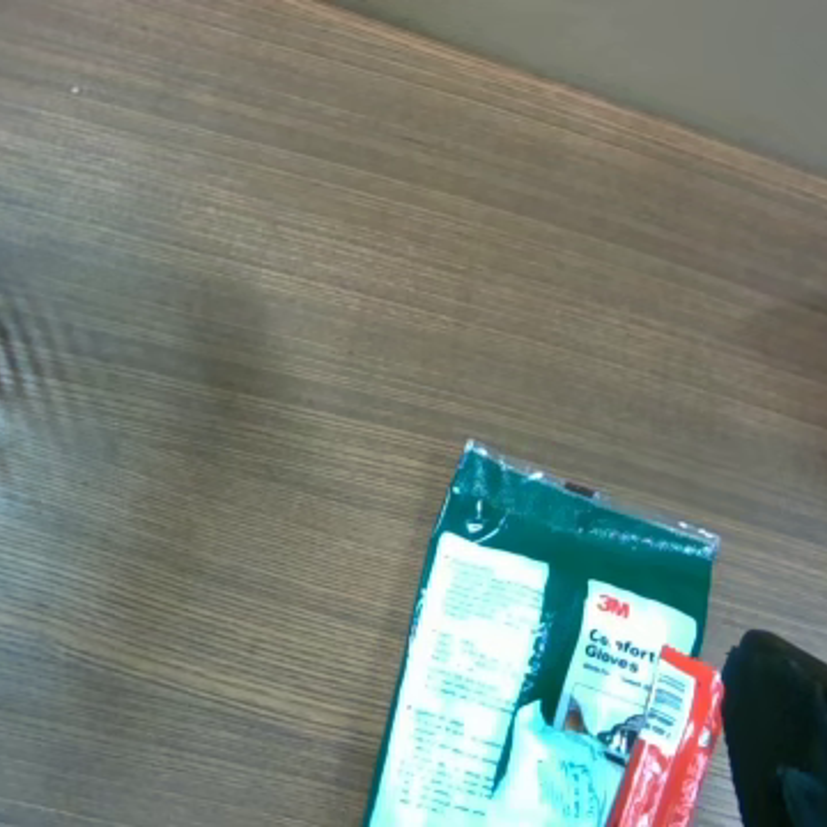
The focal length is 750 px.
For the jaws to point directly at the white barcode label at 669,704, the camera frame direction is down.
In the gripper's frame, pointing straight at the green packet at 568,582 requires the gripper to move down.
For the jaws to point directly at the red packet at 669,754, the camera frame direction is down.
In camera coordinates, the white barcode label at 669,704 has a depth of 33 cm.
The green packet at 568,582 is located 27 cm from the end effector's fingertips.
